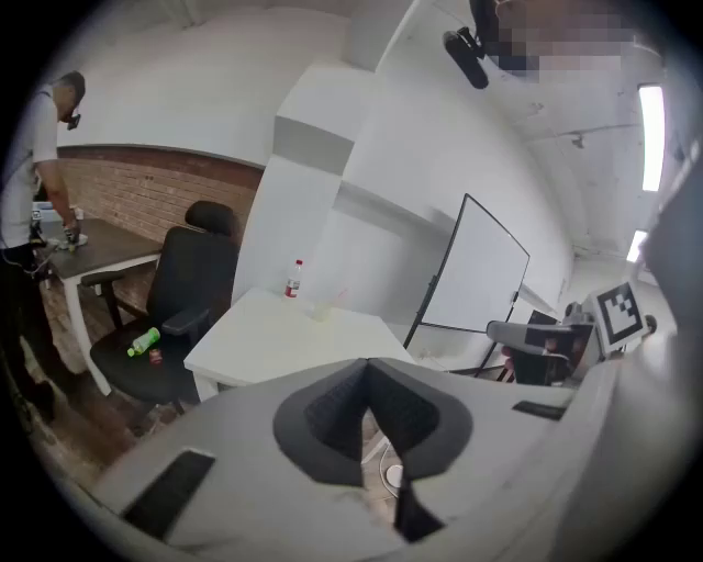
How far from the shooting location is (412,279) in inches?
47.18

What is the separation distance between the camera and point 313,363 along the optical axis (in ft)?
1.637

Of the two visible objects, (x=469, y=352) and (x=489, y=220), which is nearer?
(x=489, y=220)

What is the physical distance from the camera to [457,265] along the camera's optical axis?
912 mm

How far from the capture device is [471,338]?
1.538m

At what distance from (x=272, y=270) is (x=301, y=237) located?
0.231 m

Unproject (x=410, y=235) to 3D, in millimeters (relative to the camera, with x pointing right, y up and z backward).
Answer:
(370, 301, -1114)

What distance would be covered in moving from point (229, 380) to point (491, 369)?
303.3 centimetres

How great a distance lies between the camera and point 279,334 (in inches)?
22.72

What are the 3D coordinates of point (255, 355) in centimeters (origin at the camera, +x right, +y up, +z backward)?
(-31.2, -23.6, -43.4)

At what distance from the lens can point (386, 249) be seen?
1.099 m

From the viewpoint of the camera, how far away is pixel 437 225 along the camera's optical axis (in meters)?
0.995

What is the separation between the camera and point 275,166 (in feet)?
2.289

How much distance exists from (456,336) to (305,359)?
1531 mm

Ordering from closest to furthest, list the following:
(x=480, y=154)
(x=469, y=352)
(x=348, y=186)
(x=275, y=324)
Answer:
(x=275, y=324), (x=348, y=186), (x=480, y=154), (x=469, y=352)

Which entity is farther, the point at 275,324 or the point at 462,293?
the point at 462,293

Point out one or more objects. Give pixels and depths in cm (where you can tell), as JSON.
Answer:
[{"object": "green bottle", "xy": [143, 343]}, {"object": "whiteboard", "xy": [472, 274], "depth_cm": 96.3}, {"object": "thin stick", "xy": [335, 295], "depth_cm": 109.4}, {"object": "black office chair", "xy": [182, 295]}, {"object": "white table", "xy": [252, 347], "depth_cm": 45.5}]

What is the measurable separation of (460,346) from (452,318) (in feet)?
2.703
